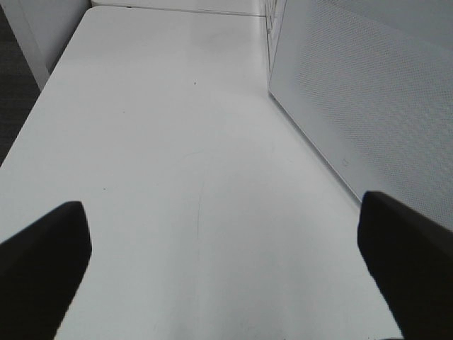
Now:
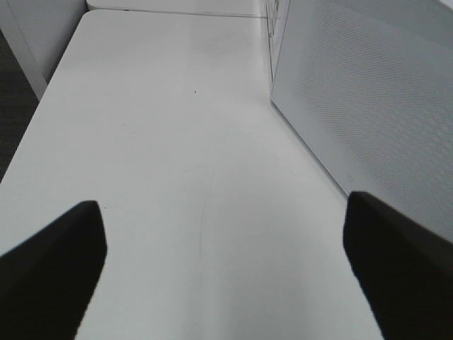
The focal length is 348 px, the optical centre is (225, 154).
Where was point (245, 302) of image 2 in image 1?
[241, 280]
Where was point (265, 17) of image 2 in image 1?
[264, 15]
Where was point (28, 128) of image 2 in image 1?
[31, 114]
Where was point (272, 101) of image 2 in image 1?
[270, 93]
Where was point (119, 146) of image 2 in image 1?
[119, 133]
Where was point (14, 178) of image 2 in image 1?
[16, 160]
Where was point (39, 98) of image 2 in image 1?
[40, 89]
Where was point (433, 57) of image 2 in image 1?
[425, 36]
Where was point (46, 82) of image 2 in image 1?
[48, 73]
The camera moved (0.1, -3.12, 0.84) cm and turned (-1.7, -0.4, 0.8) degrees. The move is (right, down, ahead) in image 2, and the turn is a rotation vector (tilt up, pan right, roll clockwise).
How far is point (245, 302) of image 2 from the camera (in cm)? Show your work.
In image 1: (241, 280)
Lens distortion: small
Corrected for the turn = (241, 280) rotated by (1.7, 0.4, -0.8) degrees = (245, 268)
Parallax in y = 268 - 302 = -34 px
Pixels from centre = 268 - 154 = 114 px
Depth = (focal length * move down - pixels from centre * move ahead) / parallax = (348 * (-3.12) - 114 * 0.84) / (-34) = (-1085.76 - 95.76) / (-34) = -1181.52 / (-34) = 34.8 cm
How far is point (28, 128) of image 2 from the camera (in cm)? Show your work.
In image 1: (31, 114)
Lens distortion: small
Corrected for the turn = (31, 114) rotated by (1.7, 0.4, -0.8) degrees = (33, 106)
Parallax in y = 106 - 128 = -22 px
Pixels from centre = 106 - 154 = -48 px
Depth = (focal length * move down - pixels from centre * move ahead) / parallax = (348 * (-3.12) - (-48) * 0.84) / (-22) = (-1085.76 - (-40.32)) / (-22) = -1045.44 / (-22) = 47.5 cm
